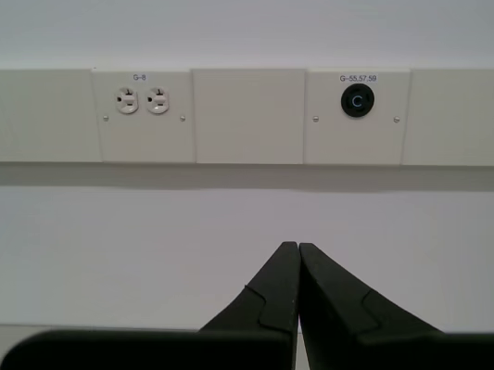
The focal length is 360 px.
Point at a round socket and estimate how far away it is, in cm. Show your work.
Position in the image: (357, 96)
Opposite edges: (357, 84), (357, 118)
Size in pixels = 118 - 84 = 34 px
Real size ≈ 3.8 cm
Depth = focal length · real size / size in pixels = 360 · 3.8 / 34 = 40.2 cm
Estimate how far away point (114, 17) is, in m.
0.431
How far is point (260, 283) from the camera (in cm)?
7.7
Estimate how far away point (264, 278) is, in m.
0.080
